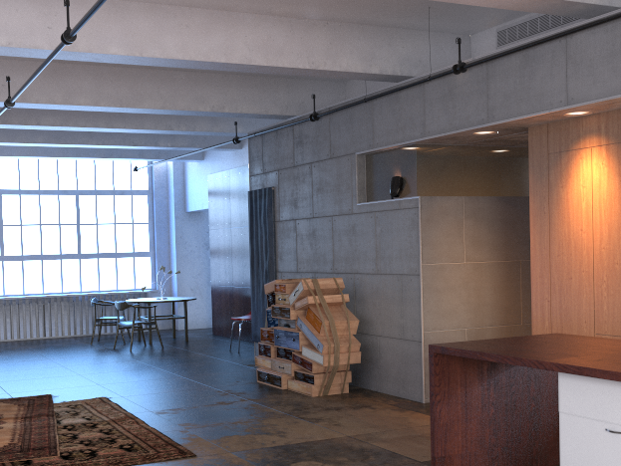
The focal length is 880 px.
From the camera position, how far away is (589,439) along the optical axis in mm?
4811

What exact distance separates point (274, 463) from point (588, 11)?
436 centimetres

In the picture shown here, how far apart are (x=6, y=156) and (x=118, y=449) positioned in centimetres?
1018

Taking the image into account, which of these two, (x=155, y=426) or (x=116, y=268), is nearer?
(x=155, y=426)

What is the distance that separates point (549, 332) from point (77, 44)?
16.5ft

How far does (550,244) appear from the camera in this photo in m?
8.10

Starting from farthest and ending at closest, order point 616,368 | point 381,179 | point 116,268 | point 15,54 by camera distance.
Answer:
point 116,268 > point 381,179 > point 15,54 > point 616,368

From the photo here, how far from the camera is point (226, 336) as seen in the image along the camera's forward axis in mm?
16700

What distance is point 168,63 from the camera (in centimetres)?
861

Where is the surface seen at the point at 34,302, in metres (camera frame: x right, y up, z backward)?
(-5.48, -1.38, -17.42)

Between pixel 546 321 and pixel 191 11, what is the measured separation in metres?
4.44

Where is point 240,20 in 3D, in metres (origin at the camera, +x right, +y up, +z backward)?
(-0.69, 2.08, -8.76)

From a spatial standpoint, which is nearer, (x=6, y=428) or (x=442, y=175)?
(x=6, y=428)

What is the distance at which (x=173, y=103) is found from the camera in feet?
37.4

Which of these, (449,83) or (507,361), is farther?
(449,83)

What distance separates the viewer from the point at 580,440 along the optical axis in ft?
16.0

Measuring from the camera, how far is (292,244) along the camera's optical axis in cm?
1177

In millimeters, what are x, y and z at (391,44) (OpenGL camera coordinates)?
(857, 2007, -9551)

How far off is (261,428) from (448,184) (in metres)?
3.37

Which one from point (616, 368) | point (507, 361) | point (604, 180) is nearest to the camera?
point (616, 368)

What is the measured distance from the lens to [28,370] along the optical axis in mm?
12549

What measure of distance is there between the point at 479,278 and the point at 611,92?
3.10 meters

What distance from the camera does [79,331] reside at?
17.8m
